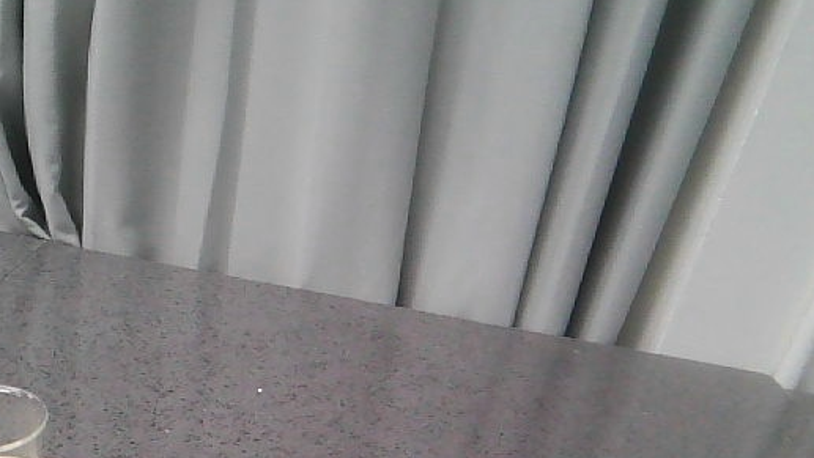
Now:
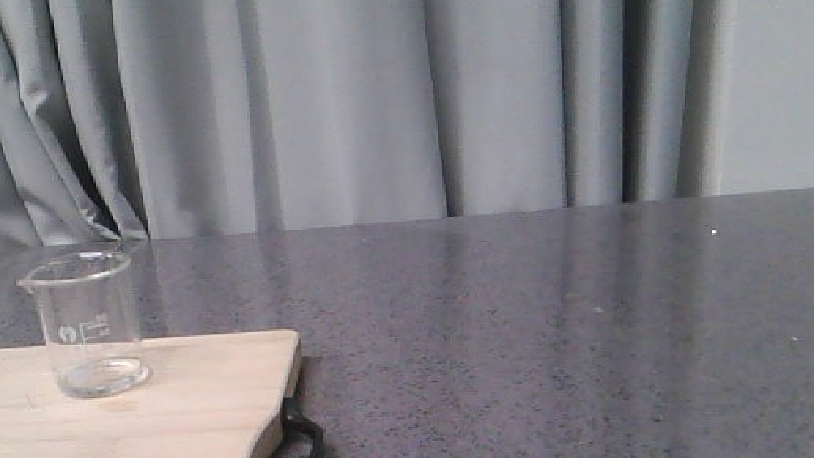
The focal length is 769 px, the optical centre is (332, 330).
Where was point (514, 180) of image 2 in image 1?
[470, 285]
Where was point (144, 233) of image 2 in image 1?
[76, 240]
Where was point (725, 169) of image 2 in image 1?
[669, 329]
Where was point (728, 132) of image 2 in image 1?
[683, 297]
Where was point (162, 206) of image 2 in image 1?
[103, 218]
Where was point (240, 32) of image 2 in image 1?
[228, 60]
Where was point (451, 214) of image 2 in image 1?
[399, 303]
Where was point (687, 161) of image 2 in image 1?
[637, 309]
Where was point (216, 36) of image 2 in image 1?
[201, 58]
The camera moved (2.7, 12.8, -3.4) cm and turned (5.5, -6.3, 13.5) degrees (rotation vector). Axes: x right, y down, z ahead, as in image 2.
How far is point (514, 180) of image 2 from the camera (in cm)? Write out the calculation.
Match in image 1: (470, 285)
Lens distortion: small
Without the rotation = (470, 285) rotated by (-5.5, 6.3, -13.5) degrees = (552, 316)
Parallax in y = 316 − 180 = 136 px
Pixels from centre = 316 − 330 = -14 px
Depth = (focal length × move down − pixels from centre × move ahead) ÷ parallax = (769 × 12.8 − (-14) × (-3.4)) ÷ 136 = (9843.2 − 47.6) ÷ 136 = 9795.6 ÷ 136 = 72.0 cm
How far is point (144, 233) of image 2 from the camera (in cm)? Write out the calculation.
Match in image 1: (76, 240)
Lens distortion: small
Without the rotation = (76, 240) rotated by (-5.5, 6.3, -13.5) degrees = (162, 366)
Parallax in y = 366 − 233 = 133 px
Pixels from centre = 366 − 330 = 36 px
Depth = (focal length × move down − pixels from centre × move ahead) ÷ parallax = (769 × 12.8 − 36 × (-3.4)) ÷ 133 = (9843.2 − (-122.4)) ÷ 133 = 9965.6 ÷ 133 = 74.9 cm
